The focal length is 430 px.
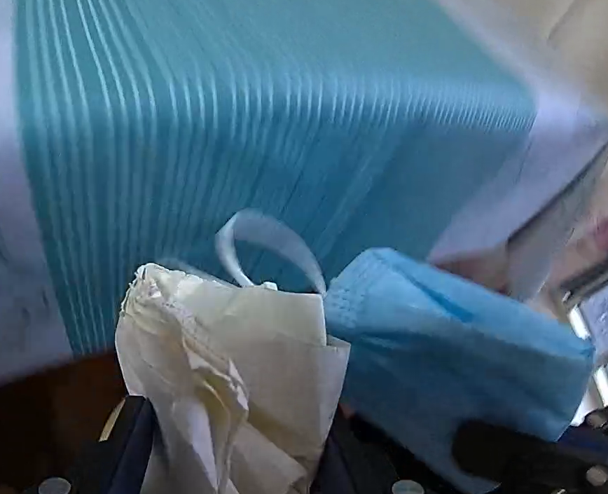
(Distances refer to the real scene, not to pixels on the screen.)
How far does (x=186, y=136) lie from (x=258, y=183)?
3.8 cm

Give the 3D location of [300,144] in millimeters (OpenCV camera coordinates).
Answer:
(0, -34, 140)

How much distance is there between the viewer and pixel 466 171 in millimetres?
219

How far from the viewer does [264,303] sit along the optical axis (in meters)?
0.095

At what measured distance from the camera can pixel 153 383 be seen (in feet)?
0.297

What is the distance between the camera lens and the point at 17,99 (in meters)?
0.080

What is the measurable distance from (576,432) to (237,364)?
0.099 m

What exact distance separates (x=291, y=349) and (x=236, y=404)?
17 millimetres

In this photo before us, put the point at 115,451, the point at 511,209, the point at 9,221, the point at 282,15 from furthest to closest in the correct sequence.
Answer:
1. the point at 511,209
2. the point at 282,15
3. the point at 9,221
4. the point at 115,451

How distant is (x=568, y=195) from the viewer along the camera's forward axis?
14.03 inches

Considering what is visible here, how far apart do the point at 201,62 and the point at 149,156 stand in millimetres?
29

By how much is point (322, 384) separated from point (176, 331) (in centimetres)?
3.5

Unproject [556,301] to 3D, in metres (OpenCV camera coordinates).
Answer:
(0.438, 0.077, 0.645)

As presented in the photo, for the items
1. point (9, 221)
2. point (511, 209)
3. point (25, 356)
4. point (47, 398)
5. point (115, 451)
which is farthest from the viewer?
point (47, 398)

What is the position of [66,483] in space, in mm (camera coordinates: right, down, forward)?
(-44, 44, 63)

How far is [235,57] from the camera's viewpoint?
0.359 feet

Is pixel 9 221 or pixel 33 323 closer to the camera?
pixel 9 221

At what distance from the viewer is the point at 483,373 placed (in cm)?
10.1

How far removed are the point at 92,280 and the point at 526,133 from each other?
229 mm

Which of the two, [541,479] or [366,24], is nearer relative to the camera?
[541,479]

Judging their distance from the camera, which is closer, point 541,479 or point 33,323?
point 541,479

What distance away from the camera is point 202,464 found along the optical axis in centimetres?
8.2

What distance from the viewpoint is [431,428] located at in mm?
109
